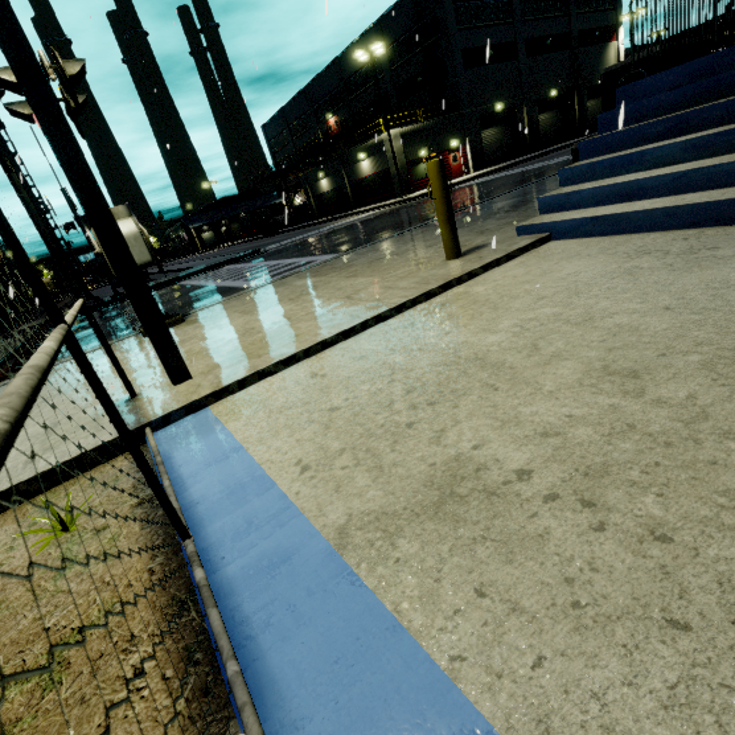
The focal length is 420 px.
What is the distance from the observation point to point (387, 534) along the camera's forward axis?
1600 mm

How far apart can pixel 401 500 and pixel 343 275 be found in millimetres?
5569

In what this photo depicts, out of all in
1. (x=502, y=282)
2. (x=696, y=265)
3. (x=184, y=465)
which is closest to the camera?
(x=184, y=465)

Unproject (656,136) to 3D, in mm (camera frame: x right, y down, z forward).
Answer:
(3538, -2823, 5309)

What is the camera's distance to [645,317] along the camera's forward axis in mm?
2667

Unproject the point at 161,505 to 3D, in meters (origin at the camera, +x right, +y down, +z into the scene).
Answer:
(-0.86, 0.58, 1.74)

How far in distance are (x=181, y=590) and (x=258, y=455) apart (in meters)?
0.86

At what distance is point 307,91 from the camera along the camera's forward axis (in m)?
52.8

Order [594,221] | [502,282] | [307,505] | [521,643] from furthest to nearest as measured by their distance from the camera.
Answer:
1. [594,221]
2. [502,282]
3. [307,505]
4. [521,643]

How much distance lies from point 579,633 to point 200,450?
2316mm

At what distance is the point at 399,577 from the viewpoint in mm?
1411

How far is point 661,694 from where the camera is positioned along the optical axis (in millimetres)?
939

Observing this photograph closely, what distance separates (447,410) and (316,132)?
201ft

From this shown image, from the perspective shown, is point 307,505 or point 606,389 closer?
point 307,505

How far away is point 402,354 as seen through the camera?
3253 millimetres

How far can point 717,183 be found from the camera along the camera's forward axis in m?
4.23

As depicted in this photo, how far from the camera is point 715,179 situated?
4224mm

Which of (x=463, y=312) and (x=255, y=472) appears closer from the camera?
(x=255, y=472)

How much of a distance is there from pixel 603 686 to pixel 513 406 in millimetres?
1320

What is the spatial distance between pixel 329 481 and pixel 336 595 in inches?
25.4

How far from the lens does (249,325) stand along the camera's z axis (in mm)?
5389

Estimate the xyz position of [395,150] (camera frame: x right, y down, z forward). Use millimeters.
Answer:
(2186, -16980, 33514)

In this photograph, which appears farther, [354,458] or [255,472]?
[255,472]
